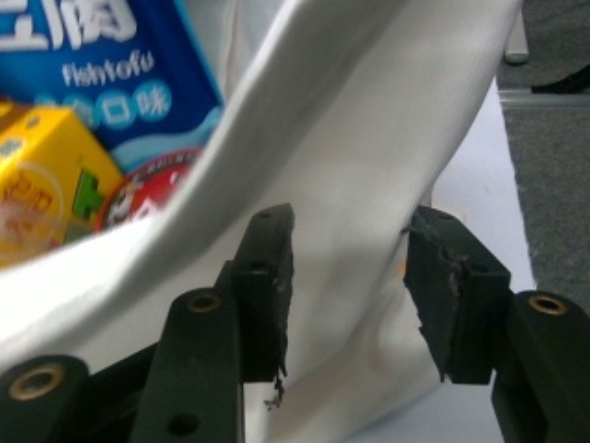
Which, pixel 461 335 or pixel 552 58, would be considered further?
pixel 552 58

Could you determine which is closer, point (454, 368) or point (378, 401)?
point (454, 368)

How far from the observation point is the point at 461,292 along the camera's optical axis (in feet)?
0.24

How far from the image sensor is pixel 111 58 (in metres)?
0.15

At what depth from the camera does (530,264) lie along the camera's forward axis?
0.20 meters

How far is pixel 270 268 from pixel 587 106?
1.39 meters

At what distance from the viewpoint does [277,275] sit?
0.08m

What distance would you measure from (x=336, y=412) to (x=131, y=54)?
0.16 meters

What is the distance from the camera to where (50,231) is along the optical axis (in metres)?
0.16

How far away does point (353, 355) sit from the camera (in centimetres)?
17.5

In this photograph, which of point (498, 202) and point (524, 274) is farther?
point (498, 202)

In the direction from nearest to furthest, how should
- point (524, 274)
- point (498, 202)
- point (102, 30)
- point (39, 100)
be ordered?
point (102, 30) → point (39, 100) → point (524, 274) → point (498, 202)

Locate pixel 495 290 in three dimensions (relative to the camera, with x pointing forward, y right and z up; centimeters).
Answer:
(7.1, 3.6, -1.2)

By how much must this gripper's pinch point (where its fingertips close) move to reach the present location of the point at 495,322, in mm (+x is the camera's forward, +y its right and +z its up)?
(-39, 24, -12)

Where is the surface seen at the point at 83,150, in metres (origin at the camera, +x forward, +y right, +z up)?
(0.165, -0.086, 0.029)

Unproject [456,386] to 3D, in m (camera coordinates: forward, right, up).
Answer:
(0.170, 0.070, -0.071)

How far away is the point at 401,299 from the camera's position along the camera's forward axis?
0.19m

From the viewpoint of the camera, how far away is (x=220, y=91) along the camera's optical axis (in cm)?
17.7

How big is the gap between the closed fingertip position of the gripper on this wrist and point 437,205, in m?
0.14

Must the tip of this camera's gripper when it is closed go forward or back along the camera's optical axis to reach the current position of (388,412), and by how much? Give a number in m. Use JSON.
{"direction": "forward", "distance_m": 0.056}

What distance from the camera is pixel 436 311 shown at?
8.3 centimetres

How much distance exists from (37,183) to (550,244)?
995mm

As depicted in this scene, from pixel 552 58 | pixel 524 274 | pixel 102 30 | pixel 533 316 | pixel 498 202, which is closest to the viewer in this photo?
pixel 533 316

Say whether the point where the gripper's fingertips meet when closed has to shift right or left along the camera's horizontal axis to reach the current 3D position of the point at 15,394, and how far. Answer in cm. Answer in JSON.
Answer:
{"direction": "left", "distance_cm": 5.1}

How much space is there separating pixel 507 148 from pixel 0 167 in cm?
25.9

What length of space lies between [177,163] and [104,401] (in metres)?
0.13

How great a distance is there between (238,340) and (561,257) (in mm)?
996
